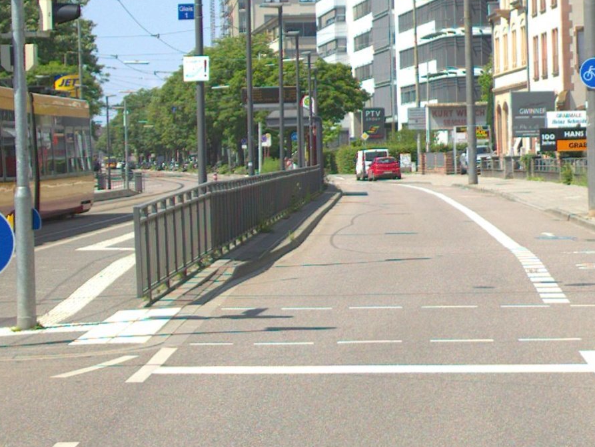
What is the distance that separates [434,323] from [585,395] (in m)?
5.54

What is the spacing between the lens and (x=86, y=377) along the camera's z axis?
16127mm

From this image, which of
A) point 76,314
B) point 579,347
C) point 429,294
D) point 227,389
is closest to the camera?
point 227,389

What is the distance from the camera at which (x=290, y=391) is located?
582 inches

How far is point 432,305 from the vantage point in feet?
73.9

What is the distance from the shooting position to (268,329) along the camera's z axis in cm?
1993

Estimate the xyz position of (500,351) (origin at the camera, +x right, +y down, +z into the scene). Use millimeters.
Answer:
(1576, 985, 17696)

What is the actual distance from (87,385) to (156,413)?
2.02 metres

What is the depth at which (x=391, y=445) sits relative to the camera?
12.2m

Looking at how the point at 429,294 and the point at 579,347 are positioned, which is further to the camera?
the point at 429,294

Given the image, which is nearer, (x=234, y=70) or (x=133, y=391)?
(x=133, y=391)

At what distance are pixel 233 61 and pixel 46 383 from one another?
44.8ft

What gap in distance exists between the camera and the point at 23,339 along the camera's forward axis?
19576 mm

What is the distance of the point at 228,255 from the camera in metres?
28.0

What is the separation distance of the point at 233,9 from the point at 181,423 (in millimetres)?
16021

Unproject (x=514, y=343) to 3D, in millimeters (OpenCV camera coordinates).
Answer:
(1741, 951, 18265)

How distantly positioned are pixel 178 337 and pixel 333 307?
340cm

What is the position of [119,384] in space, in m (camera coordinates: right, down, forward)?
(-1.19, 1.07, 15.46)

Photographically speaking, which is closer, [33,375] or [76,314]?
[33,375]

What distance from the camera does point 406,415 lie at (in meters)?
13.5

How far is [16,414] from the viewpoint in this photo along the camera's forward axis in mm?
13857

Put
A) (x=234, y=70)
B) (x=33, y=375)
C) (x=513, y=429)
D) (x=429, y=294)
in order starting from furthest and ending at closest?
(x=234, y=70)
(x=429, y=294)
(x=33, y=375)
(x=513, y=429)

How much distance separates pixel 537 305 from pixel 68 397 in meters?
8.69
